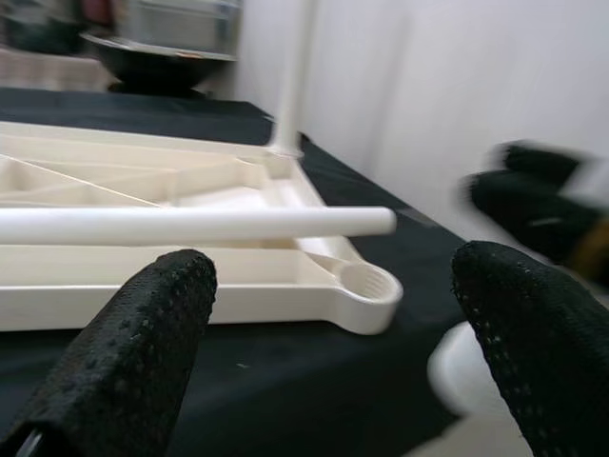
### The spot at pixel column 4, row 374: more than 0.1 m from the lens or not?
Yep.

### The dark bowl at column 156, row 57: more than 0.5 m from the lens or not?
Yep.

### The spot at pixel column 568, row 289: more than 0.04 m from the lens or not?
Yep.

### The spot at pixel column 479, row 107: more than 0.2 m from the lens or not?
Yep.

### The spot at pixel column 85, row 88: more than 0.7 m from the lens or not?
Yep.

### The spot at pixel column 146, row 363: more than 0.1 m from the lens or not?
Nope.

